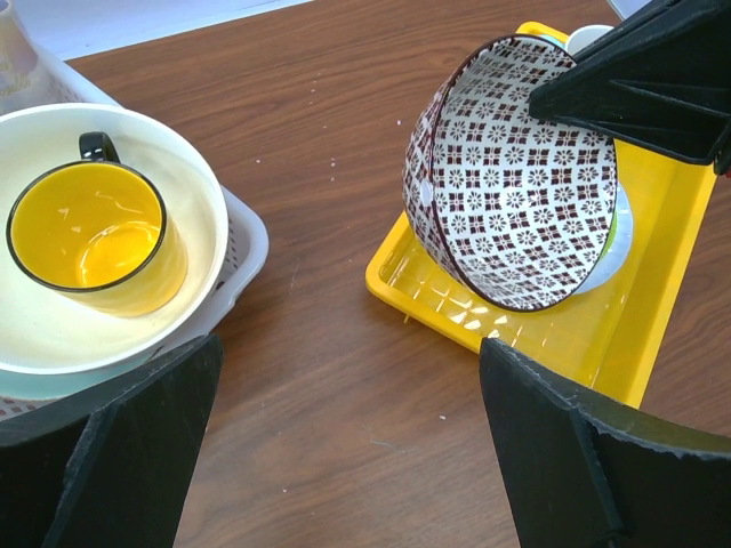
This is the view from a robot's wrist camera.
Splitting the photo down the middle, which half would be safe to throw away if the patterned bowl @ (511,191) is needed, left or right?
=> left
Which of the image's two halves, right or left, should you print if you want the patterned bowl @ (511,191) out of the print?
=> left
